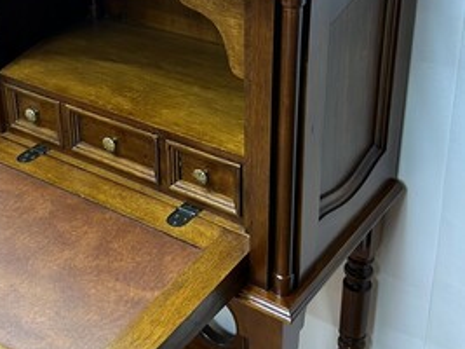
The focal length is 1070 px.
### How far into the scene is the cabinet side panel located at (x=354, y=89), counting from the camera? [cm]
177.9

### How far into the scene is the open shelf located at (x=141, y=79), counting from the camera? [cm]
196.8

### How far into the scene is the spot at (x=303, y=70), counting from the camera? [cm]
157.1

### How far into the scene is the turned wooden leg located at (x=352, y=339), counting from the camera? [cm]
220.5

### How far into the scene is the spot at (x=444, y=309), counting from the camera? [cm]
209.4

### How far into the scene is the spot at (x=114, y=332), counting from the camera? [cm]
156.8

